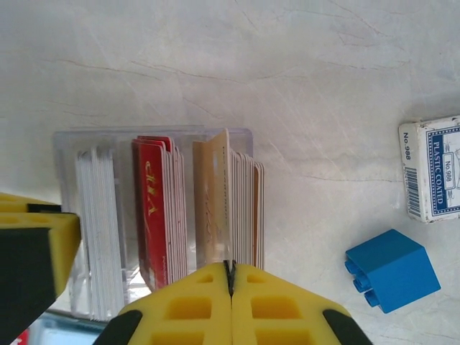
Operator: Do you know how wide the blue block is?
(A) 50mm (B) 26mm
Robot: A
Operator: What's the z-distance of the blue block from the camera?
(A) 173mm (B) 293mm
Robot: A
